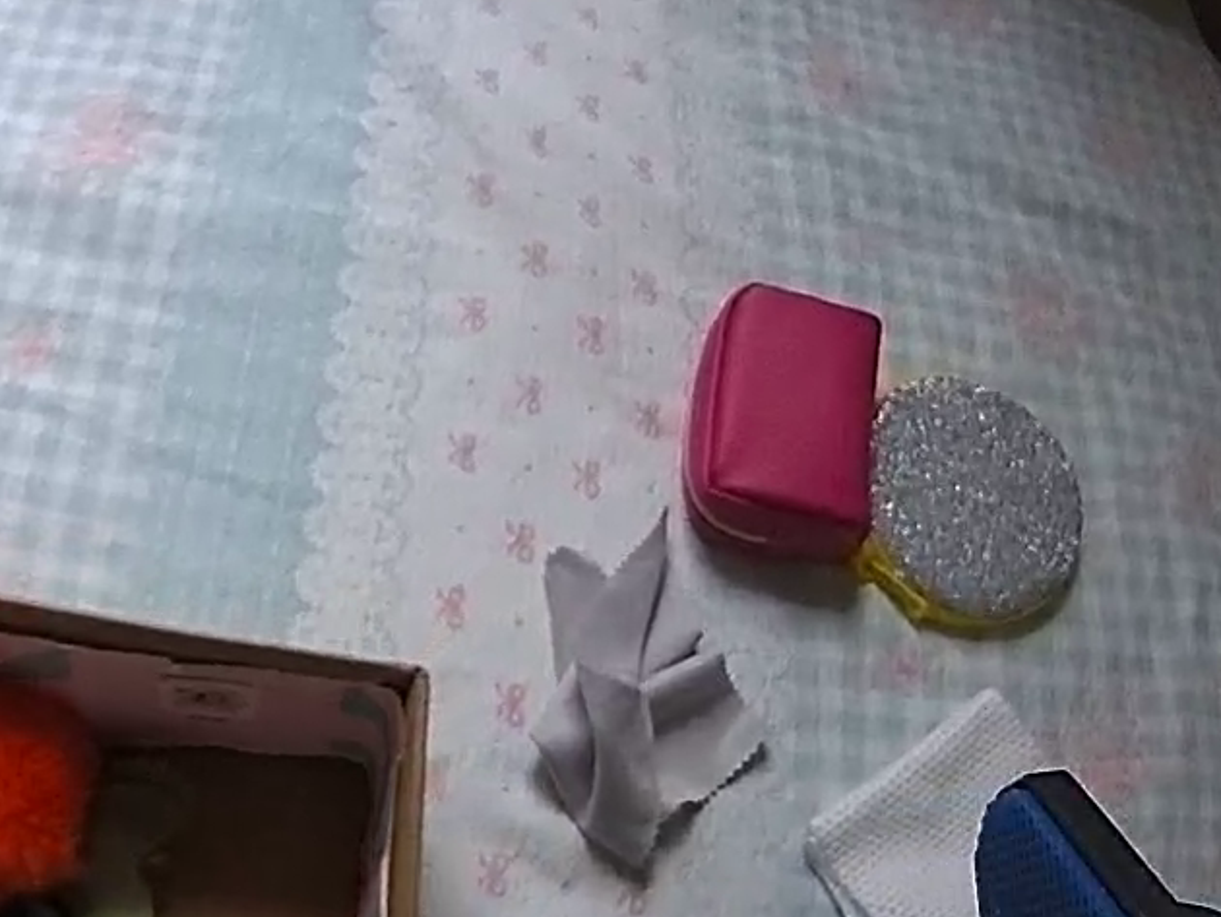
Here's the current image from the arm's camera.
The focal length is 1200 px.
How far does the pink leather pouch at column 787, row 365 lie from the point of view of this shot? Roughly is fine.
18 inches
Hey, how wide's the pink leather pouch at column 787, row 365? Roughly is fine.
3 inches
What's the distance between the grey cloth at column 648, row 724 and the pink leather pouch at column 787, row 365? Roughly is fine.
6 inches
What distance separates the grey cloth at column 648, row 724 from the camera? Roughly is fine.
16 inches
